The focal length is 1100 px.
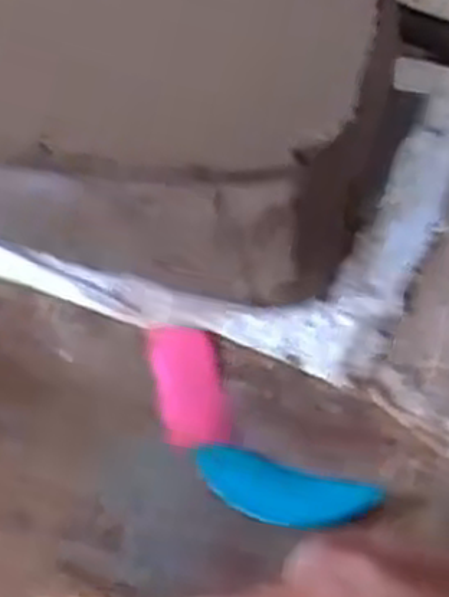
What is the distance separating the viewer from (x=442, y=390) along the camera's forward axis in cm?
80.0

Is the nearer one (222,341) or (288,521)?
(288,521)

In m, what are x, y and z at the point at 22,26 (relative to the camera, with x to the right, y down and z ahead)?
(-0.182, -0.245, 0.972)

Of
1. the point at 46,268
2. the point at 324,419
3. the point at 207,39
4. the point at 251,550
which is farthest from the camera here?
the point at 207,39

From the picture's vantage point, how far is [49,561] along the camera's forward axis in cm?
69.5

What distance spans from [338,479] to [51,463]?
19.2cm

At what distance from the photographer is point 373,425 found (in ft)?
2.55

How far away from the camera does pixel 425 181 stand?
98.1 cm

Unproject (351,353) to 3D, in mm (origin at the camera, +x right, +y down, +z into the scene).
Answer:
(91, 39, 813)

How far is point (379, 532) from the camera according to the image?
0.72 meters

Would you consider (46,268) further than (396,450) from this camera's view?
Yes

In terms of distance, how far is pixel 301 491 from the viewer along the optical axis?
0.74 meters

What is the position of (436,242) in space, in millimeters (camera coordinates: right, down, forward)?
(173, -47, 923)

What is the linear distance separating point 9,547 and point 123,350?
7.05 inches

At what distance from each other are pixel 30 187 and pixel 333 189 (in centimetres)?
27.0

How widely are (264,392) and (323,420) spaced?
0.05m

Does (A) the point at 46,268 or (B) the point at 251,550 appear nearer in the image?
(B) the point at 251,550

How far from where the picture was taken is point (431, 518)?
0.72 metres

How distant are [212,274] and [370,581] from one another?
530 mm

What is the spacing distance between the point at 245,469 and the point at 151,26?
452 mm

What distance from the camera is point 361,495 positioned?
73.0 centimetres

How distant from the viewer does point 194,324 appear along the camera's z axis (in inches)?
32.83

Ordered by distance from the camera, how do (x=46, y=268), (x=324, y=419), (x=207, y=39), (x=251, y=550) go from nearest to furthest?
1. (x=251, y=550)
2. (x=324, y=419)
3. (x=46, y=268)
4. (x=207, y=39)
